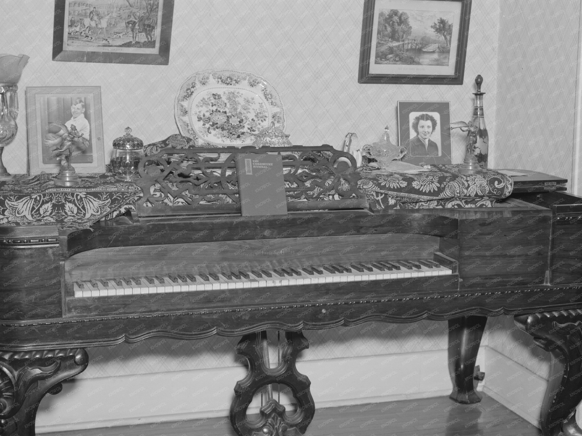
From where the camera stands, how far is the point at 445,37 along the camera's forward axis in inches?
147

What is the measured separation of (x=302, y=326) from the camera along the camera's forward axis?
2.81 meters

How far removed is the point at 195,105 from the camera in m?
3.46

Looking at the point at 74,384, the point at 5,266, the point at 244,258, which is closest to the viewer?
the point at 5,266

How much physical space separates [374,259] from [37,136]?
1.44 meters

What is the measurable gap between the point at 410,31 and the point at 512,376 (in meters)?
1.65

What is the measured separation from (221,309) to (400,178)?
32.7 inches

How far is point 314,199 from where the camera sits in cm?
287

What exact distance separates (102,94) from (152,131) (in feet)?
0.84

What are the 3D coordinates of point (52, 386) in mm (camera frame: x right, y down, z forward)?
(-756, 533, 2591)

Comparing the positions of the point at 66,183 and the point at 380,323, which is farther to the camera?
the point at 380,323

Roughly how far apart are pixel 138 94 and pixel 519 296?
1.73 meters

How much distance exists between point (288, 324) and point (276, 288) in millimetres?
133

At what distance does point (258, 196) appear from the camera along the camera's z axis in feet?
9.12

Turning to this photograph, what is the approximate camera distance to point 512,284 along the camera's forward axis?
297 cm

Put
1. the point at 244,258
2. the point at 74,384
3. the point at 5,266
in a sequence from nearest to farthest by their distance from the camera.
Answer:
the point at 5,266 → the point at 244,258 → the point at 74,384

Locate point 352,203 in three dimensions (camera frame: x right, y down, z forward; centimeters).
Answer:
(21, -5, 289)

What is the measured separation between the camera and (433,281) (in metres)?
2.89

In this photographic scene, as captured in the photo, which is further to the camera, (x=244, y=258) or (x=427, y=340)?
(x=427, y=340)

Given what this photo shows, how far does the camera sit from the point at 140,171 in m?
2.71

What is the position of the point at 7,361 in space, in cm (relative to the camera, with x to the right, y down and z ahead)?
(-88, 45, 254)

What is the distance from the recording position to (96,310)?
2.59 metres

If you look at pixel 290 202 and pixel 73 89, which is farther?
pixel 73 89
